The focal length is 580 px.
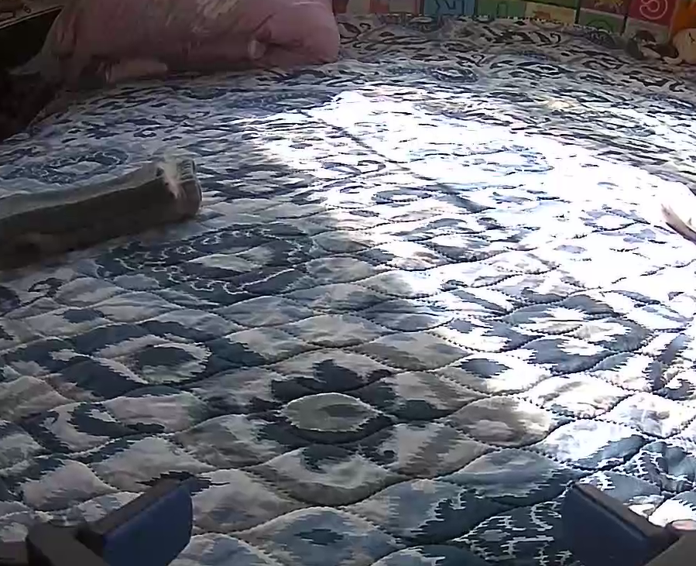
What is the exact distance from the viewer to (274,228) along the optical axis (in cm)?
59.9

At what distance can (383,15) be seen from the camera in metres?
1.758

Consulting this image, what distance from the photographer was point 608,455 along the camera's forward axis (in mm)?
342

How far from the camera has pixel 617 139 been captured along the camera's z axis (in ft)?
3.063

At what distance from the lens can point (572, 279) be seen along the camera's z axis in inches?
20.66

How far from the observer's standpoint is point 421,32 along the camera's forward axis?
5.552ft

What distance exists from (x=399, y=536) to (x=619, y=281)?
14.33 inches

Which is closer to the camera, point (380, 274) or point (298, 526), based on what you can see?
point (298, 526)

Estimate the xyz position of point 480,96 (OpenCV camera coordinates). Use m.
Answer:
(0.264, -0.387, 1.118)

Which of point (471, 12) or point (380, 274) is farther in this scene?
point (471, 12)

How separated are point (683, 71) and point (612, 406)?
167.5cm

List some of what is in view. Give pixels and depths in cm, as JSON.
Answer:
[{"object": "purple pillow", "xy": [197, 7], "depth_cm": 119.5}, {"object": "folded grey garment", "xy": [90, 214], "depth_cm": 57.8}]

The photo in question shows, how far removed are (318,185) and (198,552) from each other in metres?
0.498

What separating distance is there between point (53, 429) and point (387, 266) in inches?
12.64

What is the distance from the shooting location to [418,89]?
3.776 ft

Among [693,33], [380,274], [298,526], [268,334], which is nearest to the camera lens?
[298,526]

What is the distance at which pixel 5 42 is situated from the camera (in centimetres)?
147.3

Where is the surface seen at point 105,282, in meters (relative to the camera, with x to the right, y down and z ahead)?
(-0.229, -0.005, 0.514)
